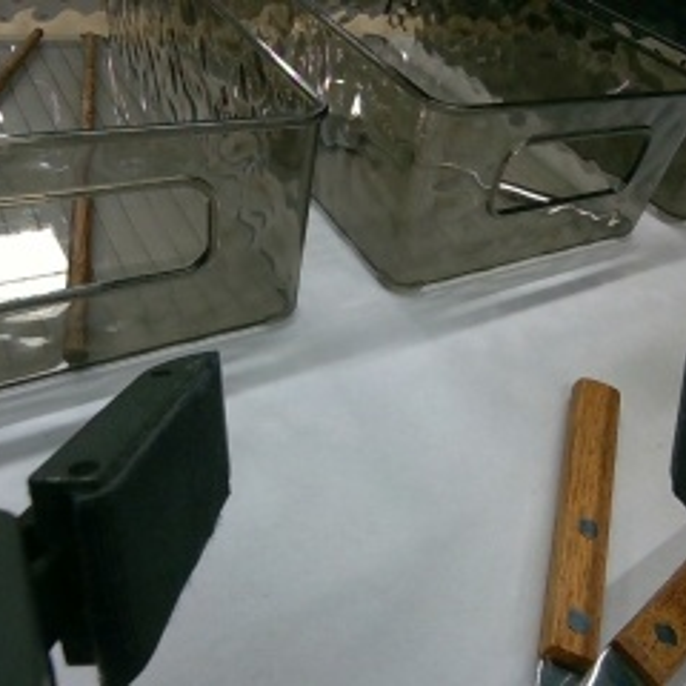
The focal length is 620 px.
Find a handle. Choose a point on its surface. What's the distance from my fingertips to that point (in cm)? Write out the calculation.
Where the fingertips would meet: pixel (455, 384), depth ≈ 11.4 cm
Handle: pixel (570, 644), depth ≈ 14.6 cm
Ahead = object depth - fingertip depth = 14.6 - 11.4 = 3.2 cm
Right of the fingertips ≈ 3.0 cm
Down from the fingertips ≈ 6.4 cm
Distance = √(ahead² + right² + down²) = √(3.2² + 3.0² + 6.4²) = 7.8 cm
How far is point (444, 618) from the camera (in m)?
0.155
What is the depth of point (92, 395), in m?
0.180
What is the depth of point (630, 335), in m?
0.255
